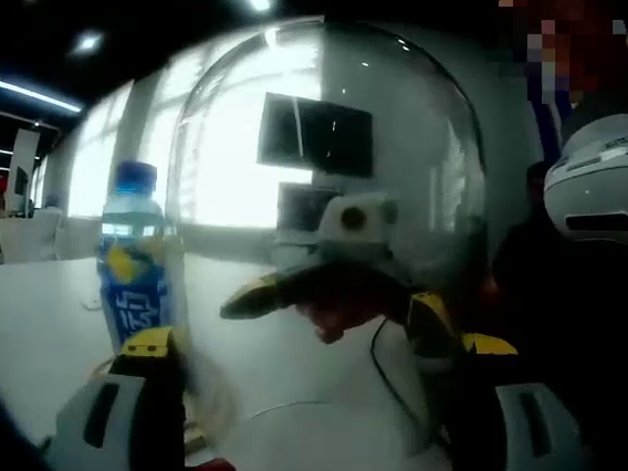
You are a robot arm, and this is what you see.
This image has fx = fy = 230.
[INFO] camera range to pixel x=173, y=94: 180 cm.
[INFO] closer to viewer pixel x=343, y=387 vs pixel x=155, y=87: Pixel x=343, y=387.
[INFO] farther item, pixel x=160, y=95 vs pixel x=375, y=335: Pixel x=160, y=95.
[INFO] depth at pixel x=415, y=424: 16 cm.
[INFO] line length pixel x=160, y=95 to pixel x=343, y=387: 294 cm.
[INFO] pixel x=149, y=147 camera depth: 183 cm.
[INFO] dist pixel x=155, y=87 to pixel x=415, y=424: 326 cm.
